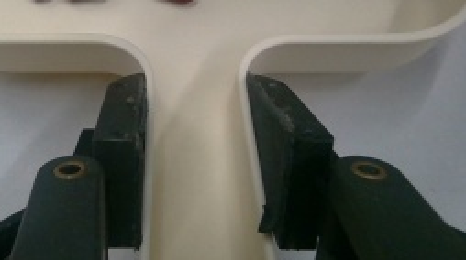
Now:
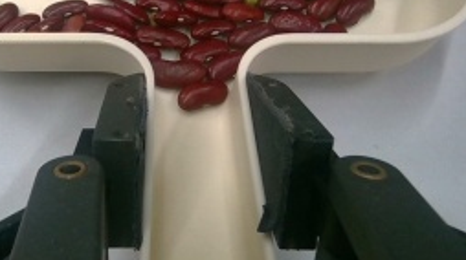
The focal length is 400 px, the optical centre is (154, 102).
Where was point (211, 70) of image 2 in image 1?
moved
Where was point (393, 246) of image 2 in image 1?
on the gripper
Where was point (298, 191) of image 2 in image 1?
on the gripper
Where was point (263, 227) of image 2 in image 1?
on the gripper
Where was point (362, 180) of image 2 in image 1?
on the gripper
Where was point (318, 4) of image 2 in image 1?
hidden
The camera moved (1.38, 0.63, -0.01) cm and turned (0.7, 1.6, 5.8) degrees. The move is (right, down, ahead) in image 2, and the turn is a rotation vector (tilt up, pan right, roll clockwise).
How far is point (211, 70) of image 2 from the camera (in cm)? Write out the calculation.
Same point in image 1: it moved, so can't triangulate
Depth by eye ≈ 10.6 cm
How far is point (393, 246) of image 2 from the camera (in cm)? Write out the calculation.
Same point in image 1: it moves with the camera, so can't triangulate
Depth by eye ≈ 5.2 cm
